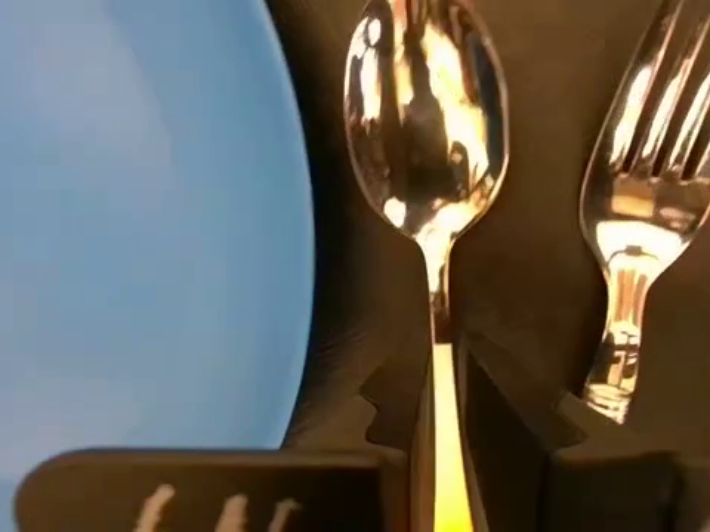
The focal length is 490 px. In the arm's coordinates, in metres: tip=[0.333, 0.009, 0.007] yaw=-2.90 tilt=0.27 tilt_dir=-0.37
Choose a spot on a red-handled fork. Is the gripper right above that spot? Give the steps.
Red-handled fork: at (673, 133)
Going straight down, the gripper lands at: (445, 342)
Error right in the picture ≈ 0.046 m
Error up in the picture ≈ 0.049 m
Picture right, in the arm's axes = (cos(yaw), sin(yaw)) = (cos(-2.90), sin(-2.90)) = (-0.971, -0.239)
Picture up, in the arm's axes = (-sin(yaw), cos(yaw)) = (0.239, -0.971)
Move = error right * picture right + error up * picture up = 0.046 * (-0.971, -0.239) + 0.049 * (0.239, -0.971) = (-0.033, -0.059) m
Goal = tip + move = (0.333, 0.009) + (-0.033, -0.059) = (0.300, -0.050) m
Distance to move = sqrt((-0.033)^2 + (-0.059)^2) = 0.068 m
Lined up (within 0.02 m)? 0.068 >= 0.02, so no
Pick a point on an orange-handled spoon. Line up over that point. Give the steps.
Orange-handled spoon: at (426, 110)
Going straight down, the gripper lands at: (445, 342)
Error right in the picture ≈ -0.004 m
Error up in the picture ≈ 0.054 m
Picture right, in the arm's axes = (cos(yaw), sin(yaw)) = (cos(-2.90), sin(-2.90)) = (-0.971, -0.239)
Picture up, in the arm's axes = (-sin(yaw), cos(yaw)) = (0.239, -0.971)
Move = error right * picture right + error up * picture up = -0.004 * (-0.971, -0.239) + 0.054 * (0.239, -0.971) = (0.017, -0.051) m
Goal = tip + move = (0.333, 0.009) + (0.017, -0.051) = (0.350, -0.042) m
Distance to move = sqrt(0.017^2 + (-0.051)^2) = 0.054 m
Lined up before moving (within 0.02 m)? 0.054 >= 0.02, so no
